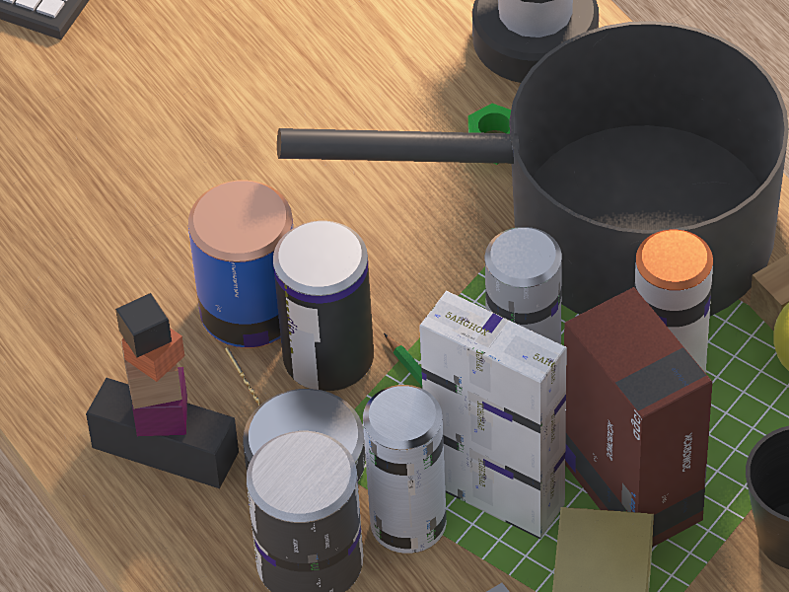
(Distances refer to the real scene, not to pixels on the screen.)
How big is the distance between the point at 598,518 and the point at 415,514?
0.407 ft

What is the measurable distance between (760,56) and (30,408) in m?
1.46

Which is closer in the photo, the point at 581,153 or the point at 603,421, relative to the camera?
the point at 603,421

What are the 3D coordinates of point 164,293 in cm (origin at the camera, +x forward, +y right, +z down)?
(248.0, -17.0, -0.2)

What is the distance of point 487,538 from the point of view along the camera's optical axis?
2.34m

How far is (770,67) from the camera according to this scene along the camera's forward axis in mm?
3661

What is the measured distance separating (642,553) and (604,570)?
0.03 meters

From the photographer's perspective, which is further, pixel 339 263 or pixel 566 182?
pixel 566 182

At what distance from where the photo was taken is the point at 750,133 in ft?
8.20

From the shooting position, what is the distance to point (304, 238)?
235.1 centimetres

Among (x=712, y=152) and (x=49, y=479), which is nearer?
(x=49, y=479)

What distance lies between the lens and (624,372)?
2217mm

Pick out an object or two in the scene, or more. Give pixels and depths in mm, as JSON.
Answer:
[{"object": "cube", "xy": [143, 325], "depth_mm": 2259}, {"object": "can", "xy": [305, 514], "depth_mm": 2224}]

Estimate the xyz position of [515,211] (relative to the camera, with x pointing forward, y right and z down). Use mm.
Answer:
(2466, 89, -62)

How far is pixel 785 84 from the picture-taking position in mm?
3645

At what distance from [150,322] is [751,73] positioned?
19.70 inches

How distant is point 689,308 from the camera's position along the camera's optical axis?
2.32 metres

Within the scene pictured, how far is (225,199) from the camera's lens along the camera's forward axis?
239.0 centimetres
